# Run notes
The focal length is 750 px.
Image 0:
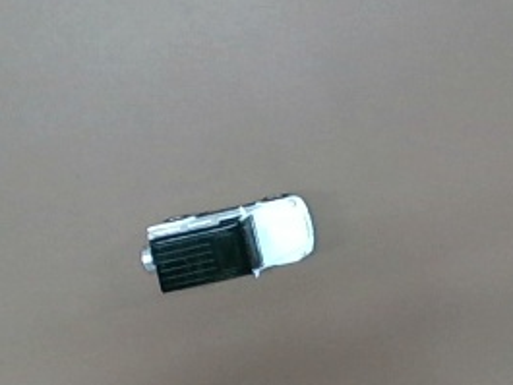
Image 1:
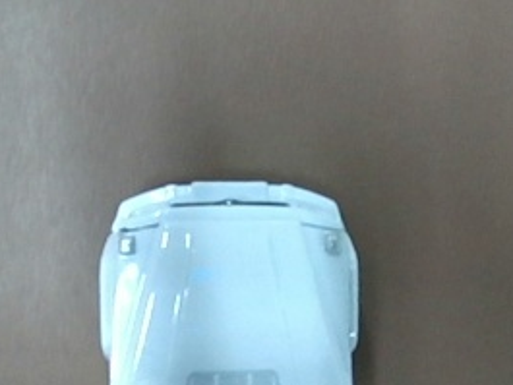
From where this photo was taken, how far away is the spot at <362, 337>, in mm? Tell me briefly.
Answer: Around 168 millimeters.
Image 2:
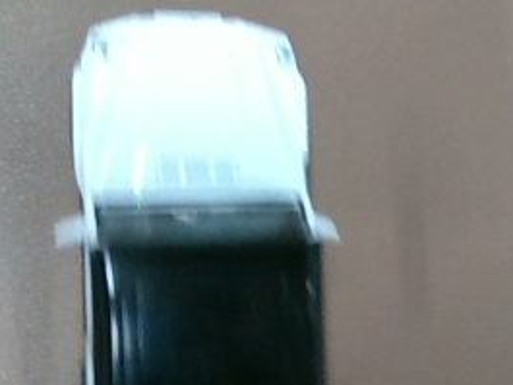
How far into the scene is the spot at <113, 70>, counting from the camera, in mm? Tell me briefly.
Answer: I'd say 133 millimeters.
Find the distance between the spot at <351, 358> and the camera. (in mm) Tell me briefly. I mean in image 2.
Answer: 179 millimeters or so.
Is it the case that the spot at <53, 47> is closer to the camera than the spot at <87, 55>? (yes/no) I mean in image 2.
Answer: No.
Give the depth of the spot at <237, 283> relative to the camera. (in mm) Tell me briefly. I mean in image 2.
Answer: 126 millimeters from the camera.
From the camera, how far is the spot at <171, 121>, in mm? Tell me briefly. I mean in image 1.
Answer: Maybe 163 millimeters.
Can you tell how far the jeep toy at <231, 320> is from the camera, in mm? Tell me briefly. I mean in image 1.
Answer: Its depth is about 133 millimeters.
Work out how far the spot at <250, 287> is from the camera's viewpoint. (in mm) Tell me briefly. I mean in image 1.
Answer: The camera is 135 millimeters from the spot at <250, 287>.
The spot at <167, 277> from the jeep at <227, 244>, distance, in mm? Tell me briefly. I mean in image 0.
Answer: Straight line: 52 millimeters.
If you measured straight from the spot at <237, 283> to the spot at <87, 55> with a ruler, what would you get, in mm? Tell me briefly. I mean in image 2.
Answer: Approximately 50 millimeters.
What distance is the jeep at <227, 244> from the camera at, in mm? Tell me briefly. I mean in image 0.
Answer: That's 559 millimeters.
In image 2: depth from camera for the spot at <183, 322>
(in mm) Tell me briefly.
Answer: About 124 millimeters.
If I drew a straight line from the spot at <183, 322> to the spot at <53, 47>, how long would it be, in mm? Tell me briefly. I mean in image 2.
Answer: approx 82 millimeters
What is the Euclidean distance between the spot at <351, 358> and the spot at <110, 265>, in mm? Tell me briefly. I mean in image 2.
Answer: ~78 millimeters
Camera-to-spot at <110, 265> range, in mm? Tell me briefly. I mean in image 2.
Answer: It's about 123 millimeters away.
